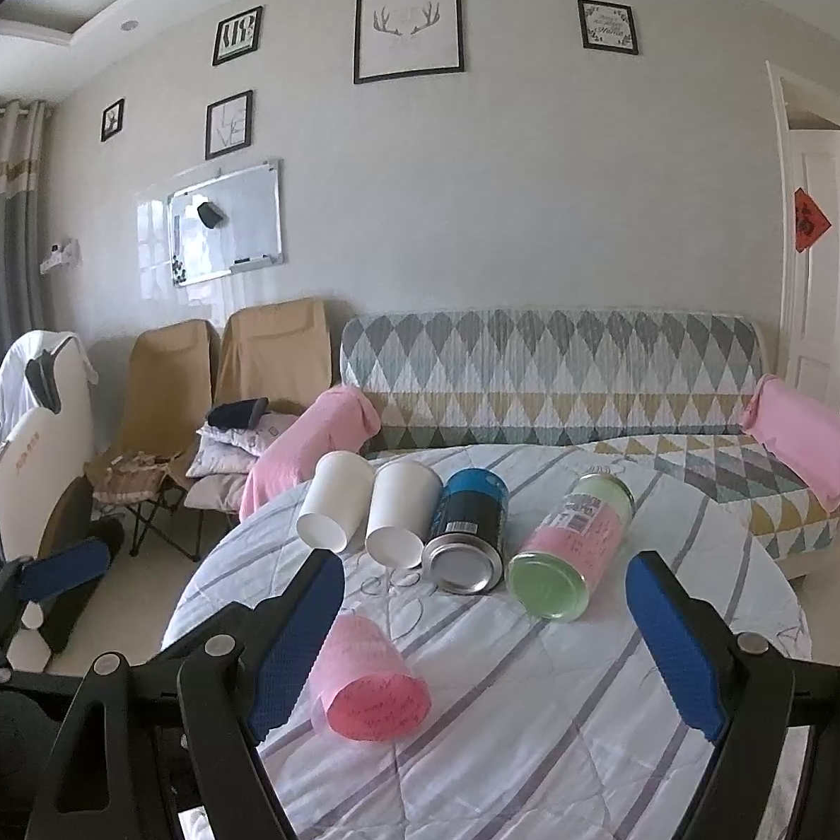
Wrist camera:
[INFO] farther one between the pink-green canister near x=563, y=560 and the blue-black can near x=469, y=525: blue-black can
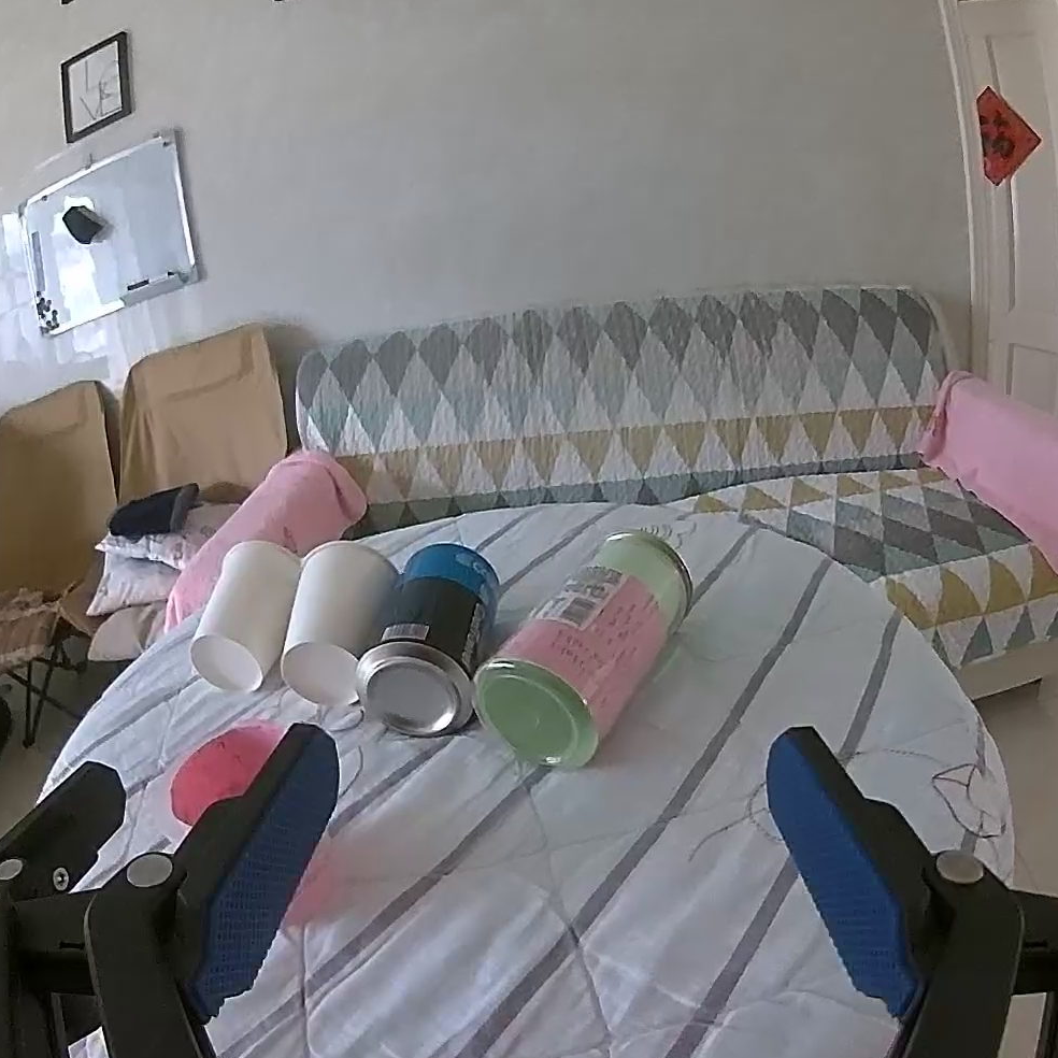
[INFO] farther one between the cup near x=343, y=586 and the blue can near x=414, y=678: cup
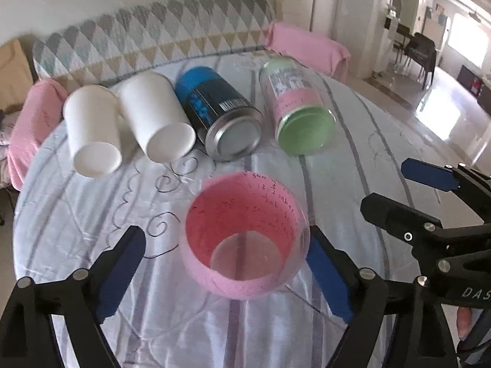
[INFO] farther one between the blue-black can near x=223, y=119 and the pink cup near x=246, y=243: blue-black can
